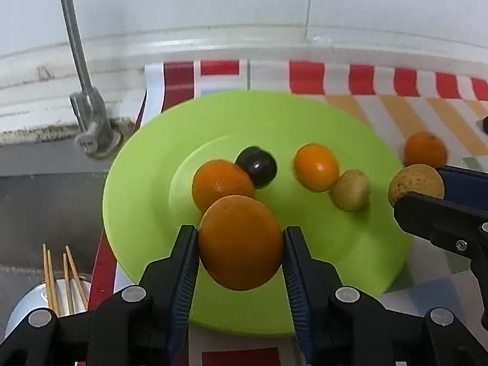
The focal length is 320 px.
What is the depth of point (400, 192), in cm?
13.2
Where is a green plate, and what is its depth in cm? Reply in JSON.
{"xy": [146, 203], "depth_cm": 20.9}
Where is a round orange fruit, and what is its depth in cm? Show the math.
Position in the image: (314, 163)
Endpoints: (305, 145), (327, 190)
Span in the image = √((327 − 305)² + (190 − 145)²) = 50 px
Physical span ≈ 3.5 cm
Depth = focal length × physical span ÷ span in the image = 320 × 3.5 ÷ 50 = 22.4 cm
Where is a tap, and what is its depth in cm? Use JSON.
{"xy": [97, 139], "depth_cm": 25.5}
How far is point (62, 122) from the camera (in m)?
0.30
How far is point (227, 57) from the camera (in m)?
0.33
